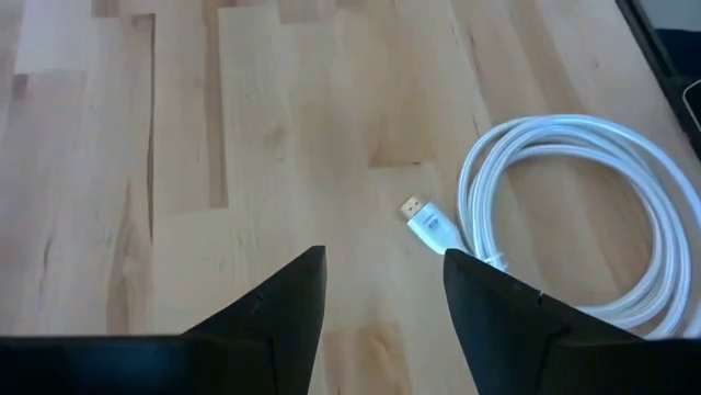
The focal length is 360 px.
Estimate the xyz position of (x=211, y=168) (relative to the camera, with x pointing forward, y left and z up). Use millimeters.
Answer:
(218, 87, 21)

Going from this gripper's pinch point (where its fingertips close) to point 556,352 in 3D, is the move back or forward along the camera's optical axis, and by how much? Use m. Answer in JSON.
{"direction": "back", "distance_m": 0.054}

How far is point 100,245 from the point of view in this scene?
19.7 centimetres

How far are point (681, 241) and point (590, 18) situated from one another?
193 millimetres

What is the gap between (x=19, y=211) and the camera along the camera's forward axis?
0.200 m

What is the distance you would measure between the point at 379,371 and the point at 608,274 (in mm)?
151

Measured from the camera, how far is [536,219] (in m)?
0.222

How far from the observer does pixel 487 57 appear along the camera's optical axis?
0.265 meters

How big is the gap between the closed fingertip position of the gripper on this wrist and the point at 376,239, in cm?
10.1

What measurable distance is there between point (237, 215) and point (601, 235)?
0.226 meters

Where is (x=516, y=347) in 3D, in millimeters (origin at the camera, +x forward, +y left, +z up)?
(67, -31, -28)

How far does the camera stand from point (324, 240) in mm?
208

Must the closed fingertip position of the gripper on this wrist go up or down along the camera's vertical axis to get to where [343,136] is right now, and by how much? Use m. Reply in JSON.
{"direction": "up", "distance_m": 0.062}

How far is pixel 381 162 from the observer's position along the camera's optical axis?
0.748 ft

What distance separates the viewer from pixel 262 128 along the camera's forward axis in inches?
9.06

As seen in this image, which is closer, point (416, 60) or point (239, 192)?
point (239, 192)

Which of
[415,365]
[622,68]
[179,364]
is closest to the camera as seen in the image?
[179,364]

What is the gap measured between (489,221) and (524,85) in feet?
0.402

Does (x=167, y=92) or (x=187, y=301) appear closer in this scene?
(x=187, y=301)

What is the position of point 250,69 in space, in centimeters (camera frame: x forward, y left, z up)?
(24.5, 7.2, 9.2)

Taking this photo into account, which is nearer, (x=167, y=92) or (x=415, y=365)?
(x=415, y=365)

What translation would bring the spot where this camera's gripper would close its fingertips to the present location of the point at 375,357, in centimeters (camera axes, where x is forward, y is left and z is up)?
(7.9, -0.1, -6.3)

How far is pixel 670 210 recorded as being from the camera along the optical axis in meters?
0.215

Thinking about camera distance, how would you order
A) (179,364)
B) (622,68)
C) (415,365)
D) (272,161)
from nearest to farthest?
(179,364)
(415,365)
(272,161)
(622,68)

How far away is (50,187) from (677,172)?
0.378 metres

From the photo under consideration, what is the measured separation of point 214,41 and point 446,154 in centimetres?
18.2

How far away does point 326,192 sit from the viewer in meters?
0.218
